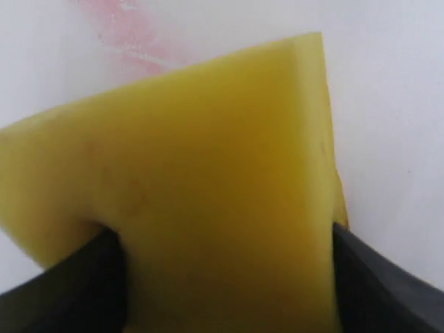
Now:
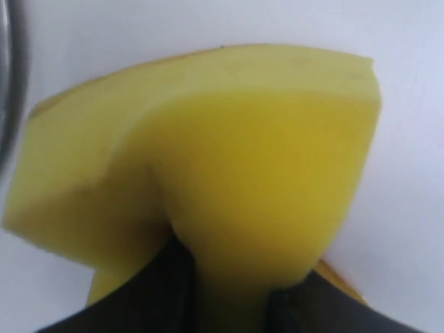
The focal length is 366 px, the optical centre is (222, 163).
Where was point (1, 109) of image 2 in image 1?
out of view
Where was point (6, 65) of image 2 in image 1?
out of view
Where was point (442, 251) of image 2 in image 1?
out of view
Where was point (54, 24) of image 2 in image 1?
out of view
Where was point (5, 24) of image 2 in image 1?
out of view
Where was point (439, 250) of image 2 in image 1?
out of view
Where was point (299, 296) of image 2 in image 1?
on the gripper
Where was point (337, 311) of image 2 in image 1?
on the gripper
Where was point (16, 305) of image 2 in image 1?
out of view
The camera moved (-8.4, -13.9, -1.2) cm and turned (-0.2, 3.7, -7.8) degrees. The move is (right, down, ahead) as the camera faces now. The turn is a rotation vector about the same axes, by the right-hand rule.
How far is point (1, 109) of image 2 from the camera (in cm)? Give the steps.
Match in image 1: out of view, so can't triangulate
Depth ≈ 14.6 cm
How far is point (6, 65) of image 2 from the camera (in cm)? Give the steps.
Match in image 1: out of view, so can't triangulate
Depth ≈ 14.0 cm
